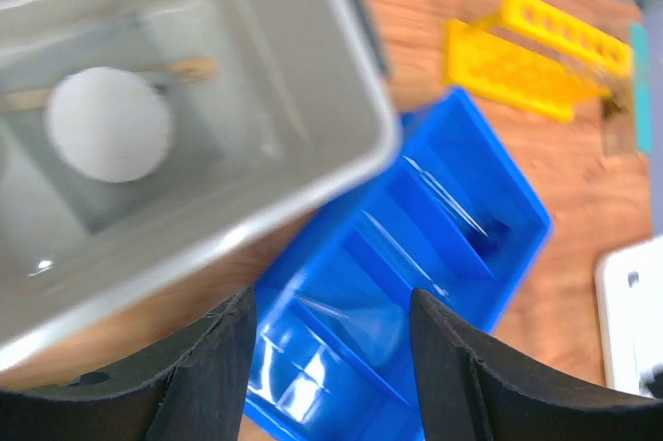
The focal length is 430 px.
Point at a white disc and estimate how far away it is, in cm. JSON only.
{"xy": [108, 122], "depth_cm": 33.8}
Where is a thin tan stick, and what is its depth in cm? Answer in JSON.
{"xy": [14, 98], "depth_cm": 31.3}
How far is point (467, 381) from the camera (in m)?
0.086
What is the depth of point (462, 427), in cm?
8.9
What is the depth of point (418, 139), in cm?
38.9
